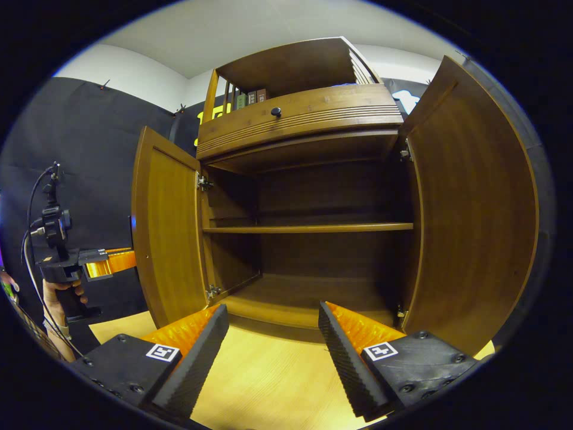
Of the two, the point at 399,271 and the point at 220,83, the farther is the point at 220,83.
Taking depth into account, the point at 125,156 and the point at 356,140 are 1093 mm apart.
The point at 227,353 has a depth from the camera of 356 mm.
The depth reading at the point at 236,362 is 325 mm.
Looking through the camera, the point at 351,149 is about 465 mm away.
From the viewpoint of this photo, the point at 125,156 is 719 mm away.
